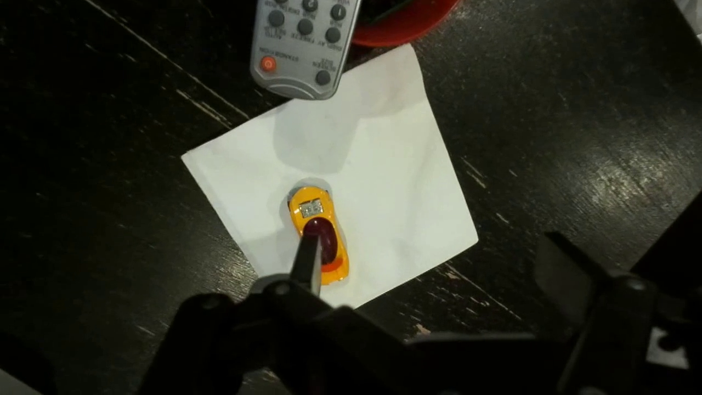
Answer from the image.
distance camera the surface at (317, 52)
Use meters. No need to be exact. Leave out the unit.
0.20
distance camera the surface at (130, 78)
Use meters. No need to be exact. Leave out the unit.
0.24
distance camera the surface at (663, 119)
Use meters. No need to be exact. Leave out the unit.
0.34
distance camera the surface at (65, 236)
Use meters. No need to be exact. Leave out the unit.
0.26
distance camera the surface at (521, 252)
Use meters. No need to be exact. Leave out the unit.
0.34
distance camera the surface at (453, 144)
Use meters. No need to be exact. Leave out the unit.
0.30
